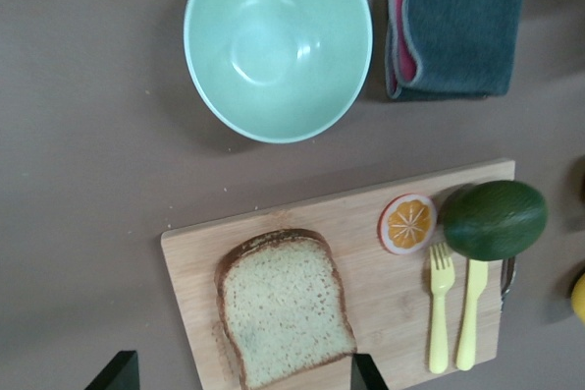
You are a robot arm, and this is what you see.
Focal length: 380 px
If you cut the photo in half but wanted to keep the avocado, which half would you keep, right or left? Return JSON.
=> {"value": "right"}
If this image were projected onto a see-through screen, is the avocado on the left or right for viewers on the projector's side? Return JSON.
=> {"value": "right"}
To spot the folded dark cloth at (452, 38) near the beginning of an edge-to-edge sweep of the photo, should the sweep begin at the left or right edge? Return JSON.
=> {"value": "right"}
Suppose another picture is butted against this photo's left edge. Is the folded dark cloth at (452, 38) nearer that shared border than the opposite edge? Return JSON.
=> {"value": "no"}
